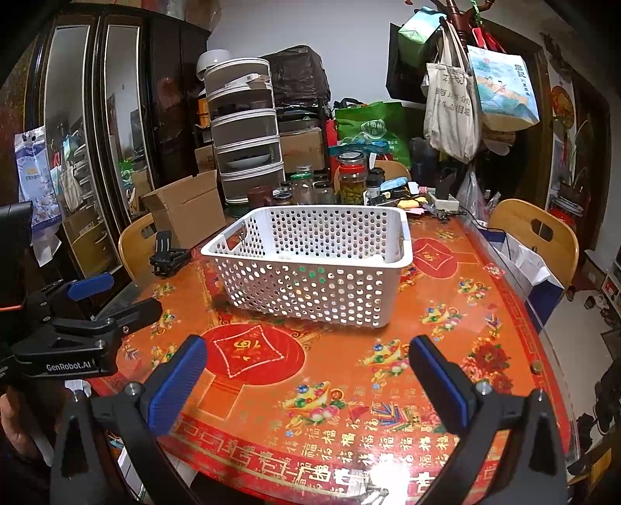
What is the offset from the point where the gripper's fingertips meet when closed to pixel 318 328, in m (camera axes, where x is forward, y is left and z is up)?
(0.226, -0.015, -0.057)

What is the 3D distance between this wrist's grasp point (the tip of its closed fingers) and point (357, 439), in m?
0.17

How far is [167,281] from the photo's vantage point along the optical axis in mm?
517

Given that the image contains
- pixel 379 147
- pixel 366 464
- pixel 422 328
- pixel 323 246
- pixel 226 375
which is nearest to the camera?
pixel 366 464

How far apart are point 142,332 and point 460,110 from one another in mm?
1140

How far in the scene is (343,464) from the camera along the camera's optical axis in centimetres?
18.1

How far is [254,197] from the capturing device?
2.275 feet

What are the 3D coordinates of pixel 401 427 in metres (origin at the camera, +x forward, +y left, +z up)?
(0.205, -0.104, -0.176)

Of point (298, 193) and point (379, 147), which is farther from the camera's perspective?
point (379, 147)

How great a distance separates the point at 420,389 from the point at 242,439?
219mm

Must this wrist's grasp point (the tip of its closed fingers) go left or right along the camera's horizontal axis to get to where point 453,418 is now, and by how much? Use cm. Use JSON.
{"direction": "right", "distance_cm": 5.2}

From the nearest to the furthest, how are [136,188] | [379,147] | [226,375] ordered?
[226,375]
[379,147]
[136,188]

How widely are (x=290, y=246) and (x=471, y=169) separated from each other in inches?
32.39

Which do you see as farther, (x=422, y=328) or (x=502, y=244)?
(x=502, y=244)

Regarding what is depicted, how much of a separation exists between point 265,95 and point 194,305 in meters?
0.71

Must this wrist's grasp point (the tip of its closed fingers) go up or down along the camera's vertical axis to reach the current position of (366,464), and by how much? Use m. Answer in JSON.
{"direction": "down", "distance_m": 0.164}

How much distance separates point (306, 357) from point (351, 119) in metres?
1.20

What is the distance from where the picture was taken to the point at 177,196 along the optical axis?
1.882ft

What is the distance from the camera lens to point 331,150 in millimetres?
1138

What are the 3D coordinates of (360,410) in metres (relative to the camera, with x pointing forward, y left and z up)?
(0.234, -0.061, -0.164)

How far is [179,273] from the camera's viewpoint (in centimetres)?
54.7

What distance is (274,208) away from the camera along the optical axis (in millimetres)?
484

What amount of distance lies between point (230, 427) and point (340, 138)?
4.215 ft

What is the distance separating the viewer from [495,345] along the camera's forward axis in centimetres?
26.1

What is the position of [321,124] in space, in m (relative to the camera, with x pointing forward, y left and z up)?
(1.046, -0.071, 0.716)

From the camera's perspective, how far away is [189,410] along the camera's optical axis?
24.4 centimetres

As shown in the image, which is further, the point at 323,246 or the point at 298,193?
the point at 298,193
